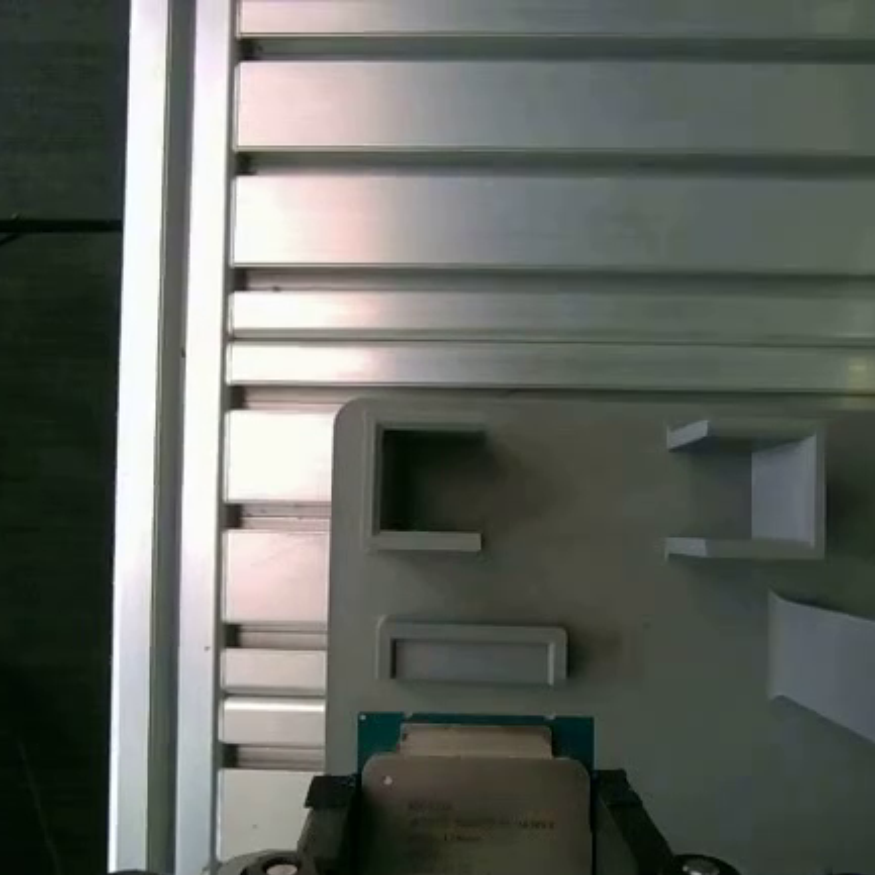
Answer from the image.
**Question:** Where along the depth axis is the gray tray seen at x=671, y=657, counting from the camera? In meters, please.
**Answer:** 0.255 m.

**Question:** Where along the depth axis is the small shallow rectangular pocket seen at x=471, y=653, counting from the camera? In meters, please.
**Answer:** 0.249 m.

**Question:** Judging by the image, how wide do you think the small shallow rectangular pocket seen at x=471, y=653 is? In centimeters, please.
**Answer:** 2.0 cm.

